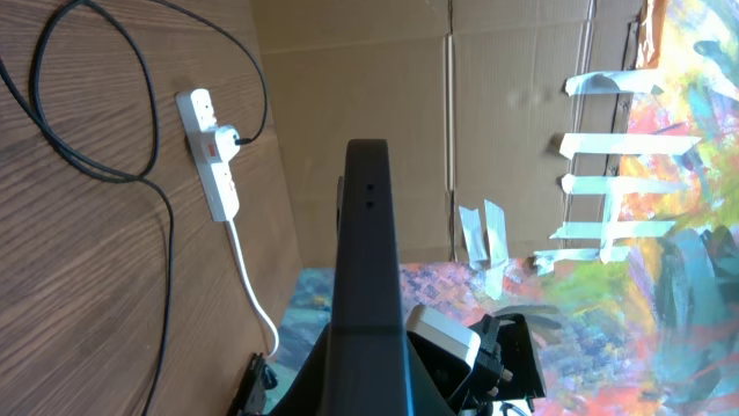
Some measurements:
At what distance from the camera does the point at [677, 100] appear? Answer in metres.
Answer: 0.897
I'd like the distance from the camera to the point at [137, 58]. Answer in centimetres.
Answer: 45.7
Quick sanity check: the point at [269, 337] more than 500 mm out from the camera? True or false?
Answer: True
